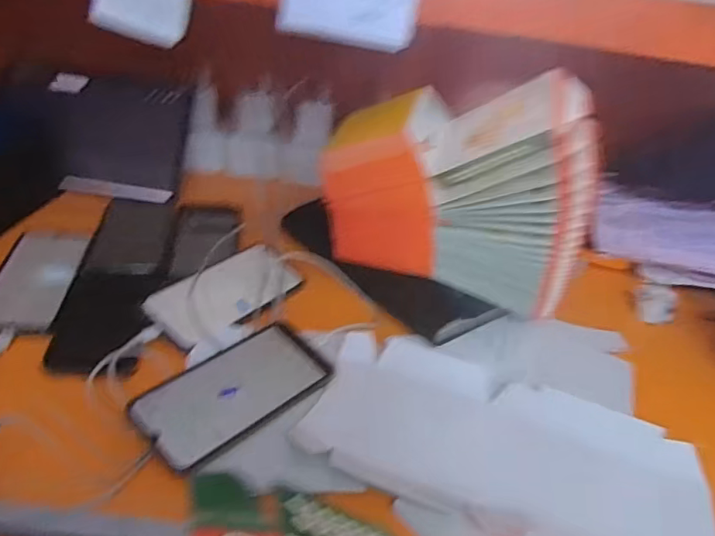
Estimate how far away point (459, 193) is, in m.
0.491
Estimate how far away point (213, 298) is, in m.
0.543
